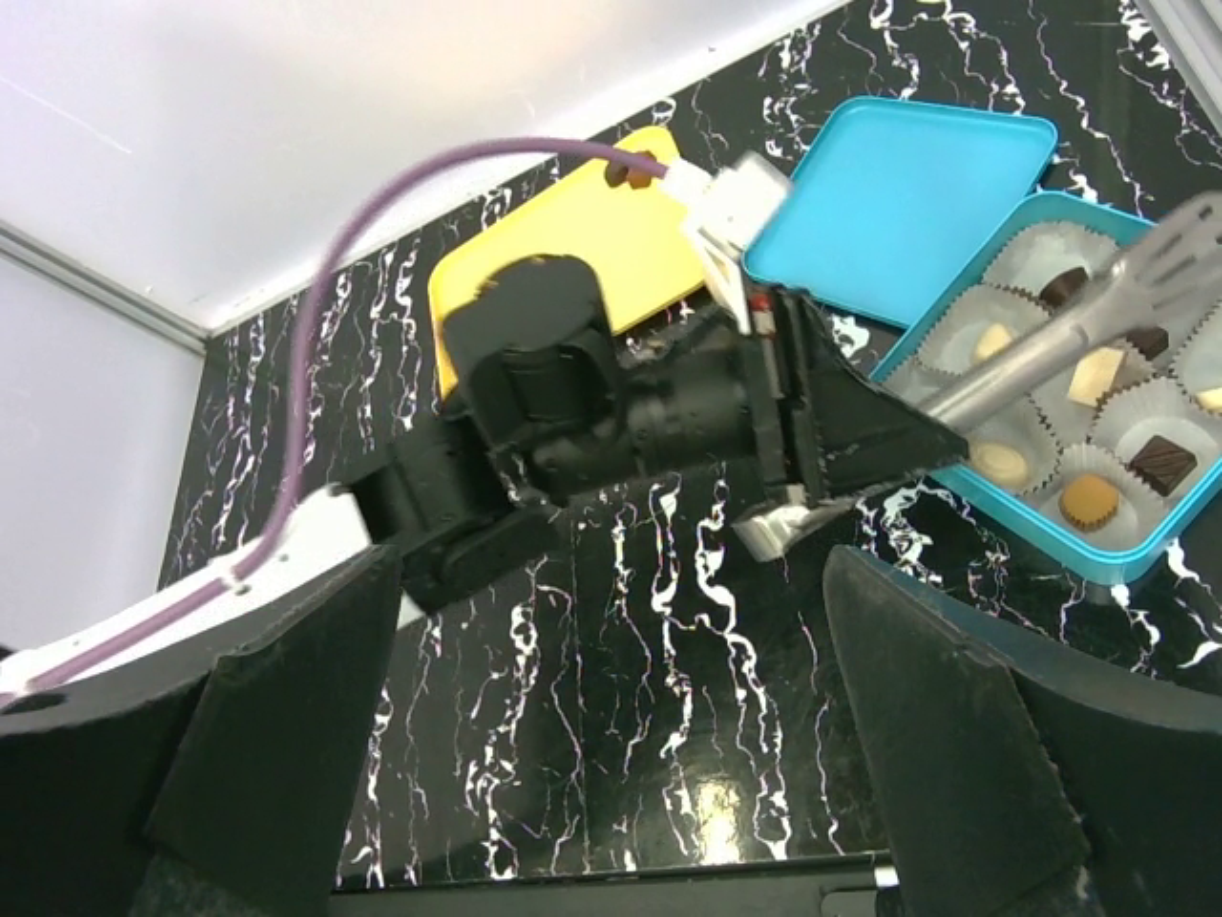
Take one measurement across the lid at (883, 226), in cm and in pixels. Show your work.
Real span ≈ 18.9 cm
Edge pixels: (835, 304), (959, 107)
Span in pixels = √((959 − 835)² + (304 − 107)²) = 233 px
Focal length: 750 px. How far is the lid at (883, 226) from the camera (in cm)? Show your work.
Distance = focal length × real span ÷ span in pixels = 750 × 18.9 ÷ 233 = 60.8 cm
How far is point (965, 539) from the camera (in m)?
0.474
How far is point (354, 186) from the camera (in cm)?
87.6
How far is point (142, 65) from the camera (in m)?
0.727
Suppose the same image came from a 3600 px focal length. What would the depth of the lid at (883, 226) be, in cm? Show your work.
Distance = focal length × real span ÷ span in pixels = 3600 × 18.9 ÷ 233 = 292.0 cm
